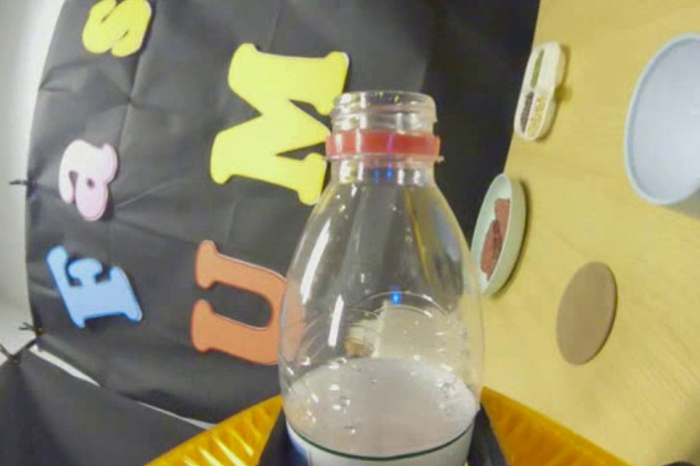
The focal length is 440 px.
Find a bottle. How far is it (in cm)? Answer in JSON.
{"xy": [381, 337], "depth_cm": 9.7}
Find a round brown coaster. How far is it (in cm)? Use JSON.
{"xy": [589, 298], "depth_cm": 39.7}
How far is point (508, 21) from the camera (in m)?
0.78
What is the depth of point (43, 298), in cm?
121.6
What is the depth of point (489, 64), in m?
0.80
